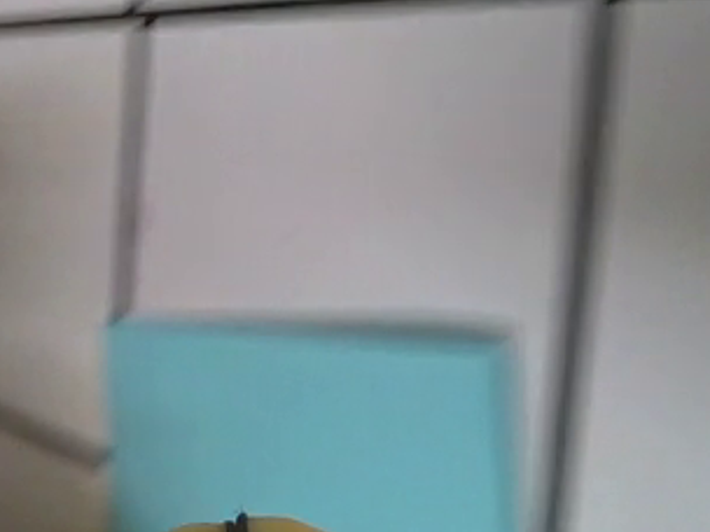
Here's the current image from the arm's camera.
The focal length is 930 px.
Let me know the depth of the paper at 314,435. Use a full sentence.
The estimated depth of the paper at 314,435 from the camera is 17.0 centimeters.
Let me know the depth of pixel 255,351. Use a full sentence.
The estimated depth of pixel 255,351 from the camera is 17.7 centimeters.
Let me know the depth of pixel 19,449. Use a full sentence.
The estimated depth of pixel 19,449 from the camera is 22.4 centimeters.
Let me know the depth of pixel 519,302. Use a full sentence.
The estimated depth of pixel 519,302 from the camera is 14.6 centimeters.
